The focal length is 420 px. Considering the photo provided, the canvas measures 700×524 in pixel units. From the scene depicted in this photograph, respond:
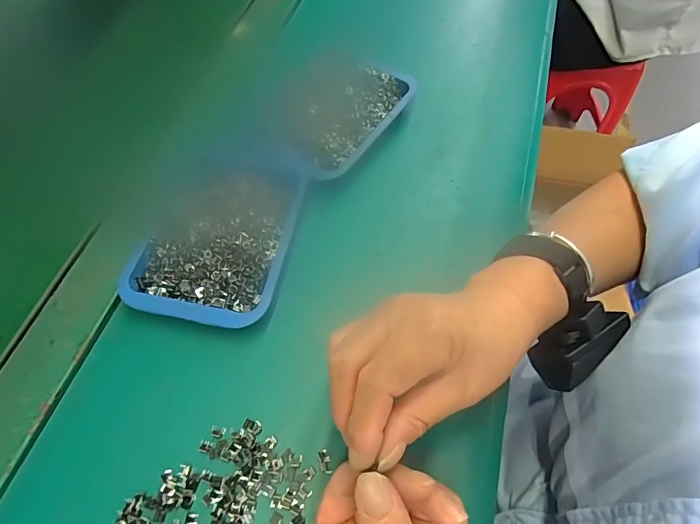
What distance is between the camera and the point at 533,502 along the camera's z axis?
0.337m

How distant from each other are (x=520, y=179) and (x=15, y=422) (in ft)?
1.445

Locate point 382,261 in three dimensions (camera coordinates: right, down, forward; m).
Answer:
(0.027, -0.001, 0.349)

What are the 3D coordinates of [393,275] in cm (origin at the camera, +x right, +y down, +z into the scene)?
(3.6, 1.1, 34.4)

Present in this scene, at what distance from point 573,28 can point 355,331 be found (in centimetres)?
95.9

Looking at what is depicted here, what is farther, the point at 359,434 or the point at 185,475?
the point at 185,475

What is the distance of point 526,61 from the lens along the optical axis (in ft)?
1.570

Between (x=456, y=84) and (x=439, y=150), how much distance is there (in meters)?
0.097

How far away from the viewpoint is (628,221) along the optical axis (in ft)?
0.967

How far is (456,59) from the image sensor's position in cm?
47.2

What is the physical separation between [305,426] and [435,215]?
8.07 inches

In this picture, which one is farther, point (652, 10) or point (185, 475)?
point (652, 10)

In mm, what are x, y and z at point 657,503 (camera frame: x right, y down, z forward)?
(150, 118, 205)

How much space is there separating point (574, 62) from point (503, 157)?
0.714m

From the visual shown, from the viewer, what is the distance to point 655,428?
221 millimetres

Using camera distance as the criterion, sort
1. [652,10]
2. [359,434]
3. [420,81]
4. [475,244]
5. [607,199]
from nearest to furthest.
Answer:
[359,434]
[607,199]
[475,244]
[420,81]
[652,10]

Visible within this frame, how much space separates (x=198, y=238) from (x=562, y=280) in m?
0.260

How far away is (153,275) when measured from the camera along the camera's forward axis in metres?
0.325

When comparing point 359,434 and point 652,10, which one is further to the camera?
point 652,10

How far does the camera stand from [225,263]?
1.046 ft

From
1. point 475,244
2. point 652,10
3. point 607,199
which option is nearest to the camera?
point 607,199

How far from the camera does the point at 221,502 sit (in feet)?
0.855

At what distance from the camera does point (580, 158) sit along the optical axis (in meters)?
1.024
